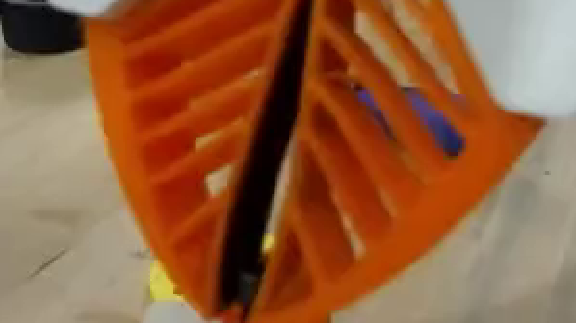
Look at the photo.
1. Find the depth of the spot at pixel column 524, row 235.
47.2 centimetres
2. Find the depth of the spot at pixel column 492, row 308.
40.9 centimetres
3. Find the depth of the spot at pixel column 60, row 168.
52.3 centimetres
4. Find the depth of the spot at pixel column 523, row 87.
11.0 centimetres
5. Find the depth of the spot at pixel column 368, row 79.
12.5 centimetres
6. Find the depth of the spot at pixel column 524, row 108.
11.2 centimetres
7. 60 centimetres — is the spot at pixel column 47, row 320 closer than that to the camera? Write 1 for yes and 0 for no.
1
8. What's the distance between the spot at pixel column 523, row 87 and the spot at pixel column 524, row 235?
38.8 centimetres
